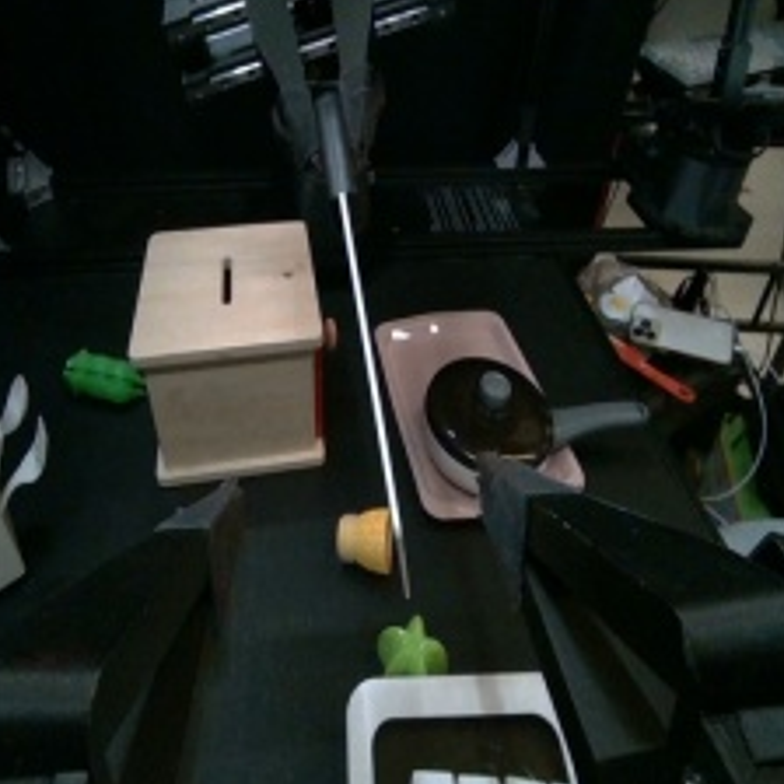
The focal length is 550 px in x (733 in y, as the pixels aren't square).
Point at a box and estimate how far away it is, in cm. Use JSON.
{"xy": [225, 330], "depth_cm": 40.8}
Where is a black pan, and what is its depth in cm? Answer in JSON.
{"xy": [474, 407], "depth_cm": 45.0}
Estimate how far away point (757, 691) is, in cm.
7.2
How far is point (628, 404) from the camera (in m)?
0.469
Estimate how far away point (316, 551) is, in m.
0.419
